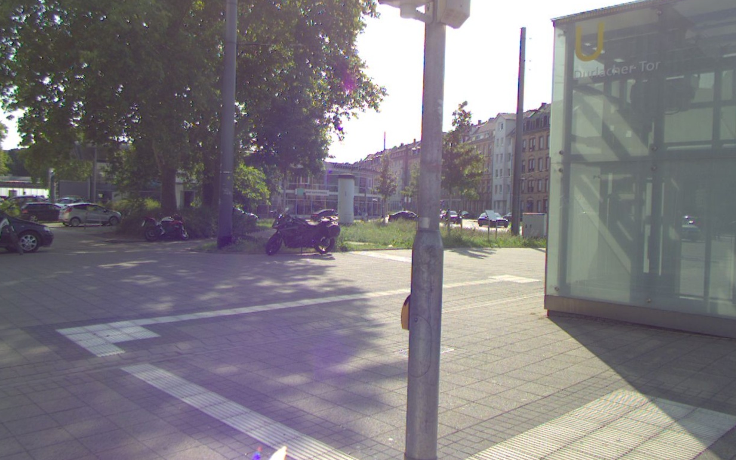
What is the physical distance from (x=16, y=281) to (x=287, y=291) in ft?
14.5

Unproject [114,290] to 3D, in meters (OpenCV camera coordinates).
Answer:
(-4.00, 0.92, 9.06)

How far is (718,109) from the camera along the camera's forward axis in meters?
7.58

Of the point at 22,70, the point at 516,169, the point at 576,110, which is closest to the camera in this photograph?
the point at 576,110

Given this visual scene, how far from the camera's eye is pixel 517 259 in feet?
57.4

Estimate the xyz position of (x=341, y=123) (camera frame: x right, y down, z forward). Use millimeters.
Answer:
(-1581, -5827, 33590)

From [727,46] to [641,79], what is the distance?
990 mm

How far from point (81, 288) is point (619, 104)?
27.5 feet

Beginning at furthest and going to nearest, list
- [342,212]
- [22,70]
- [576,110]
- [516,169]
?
[342,212], [516,169], [22,70], [576,110]

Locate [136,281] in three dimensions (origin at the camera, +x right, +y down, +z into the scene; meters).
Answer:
(-4.04, 0.87, 10.05)

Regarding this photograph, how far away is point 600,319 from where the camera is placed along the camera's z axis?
8457 millimetres

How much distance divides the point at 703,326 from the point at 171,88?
15.9 m

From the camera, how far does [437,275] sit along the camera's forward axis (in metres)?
12.9

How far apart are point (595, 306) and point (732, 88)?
3.13m

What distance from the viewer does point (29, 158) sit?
2967cm

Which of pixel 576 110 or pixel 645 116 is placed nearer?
pixel 645 116

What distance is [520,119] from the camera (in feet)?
97.2

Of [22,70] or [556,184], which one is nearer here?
[556,184]

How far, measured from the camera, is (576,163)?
344 inches

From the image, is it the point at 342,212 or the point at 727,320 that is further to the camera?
the point at 342,212

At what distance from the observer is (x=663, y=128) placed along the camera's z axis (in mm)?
7993

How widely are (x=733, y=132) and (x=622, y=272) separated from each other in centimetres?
212

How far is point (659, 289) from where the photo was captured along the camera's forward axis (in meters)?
8.09
